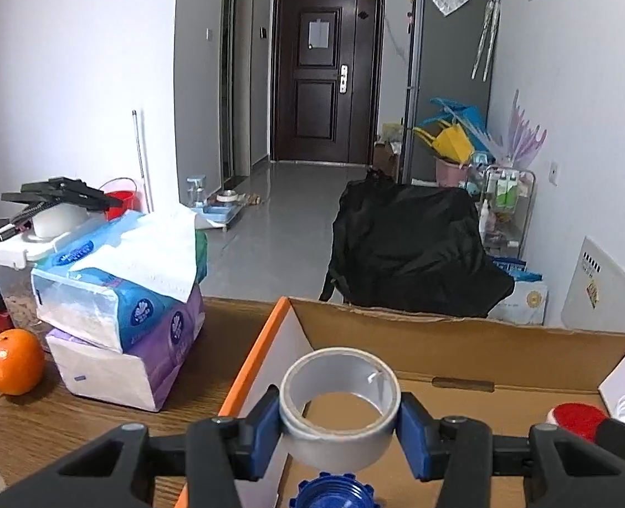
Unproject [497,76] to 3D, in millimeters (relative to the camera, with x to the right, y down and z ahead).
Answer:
(1167, -1188, 2325)

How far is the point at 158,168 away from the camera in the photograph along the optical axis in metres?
2.557

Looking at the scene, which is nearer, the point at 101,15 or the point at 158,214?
the point at 158,214

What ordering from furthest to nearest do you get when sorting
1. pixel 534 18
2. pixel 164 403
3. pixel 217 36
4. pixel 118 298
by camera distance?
pixel 217 36, pixel 534 18, pixel 164 403, pixel 118 298

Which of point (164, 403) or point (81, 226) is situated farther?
point (81, 226)

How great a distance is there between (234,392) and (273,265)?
2.054m

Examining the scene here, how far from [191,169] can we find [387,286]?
6.421 ft

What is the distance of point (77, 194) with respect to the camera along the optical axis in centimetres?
33.6

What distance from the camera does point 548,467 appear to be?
0.221 ft

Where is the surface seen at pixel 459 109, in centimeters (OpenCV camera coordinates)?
(86.9, -89.6, 230.9)

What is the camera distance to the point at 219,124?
3249 millimetres

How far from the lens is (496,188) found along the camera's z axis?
5.376 feet

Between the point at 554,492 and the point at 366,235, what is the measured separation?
1327 mm

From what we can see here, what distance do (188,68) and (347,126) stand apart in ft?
7.491

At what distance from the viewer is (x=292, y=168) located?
4.345 metres

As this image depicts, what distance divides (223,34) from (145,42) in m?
1.106

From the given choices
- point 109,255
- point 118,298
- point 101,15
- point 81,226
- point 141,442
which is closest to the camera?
point 141,442

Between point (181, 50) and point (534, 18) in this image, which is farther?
point (181, 50)

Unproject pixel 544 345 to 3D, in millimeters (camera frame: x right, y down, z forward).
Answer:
(200, 75, 311)

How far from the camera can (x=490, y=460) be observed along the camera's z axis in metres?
0.075

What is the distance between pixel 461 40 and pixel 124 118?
7.400ft

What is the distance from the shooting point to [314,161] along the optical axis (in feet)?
15.177

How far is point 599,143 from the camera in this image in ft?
3.718
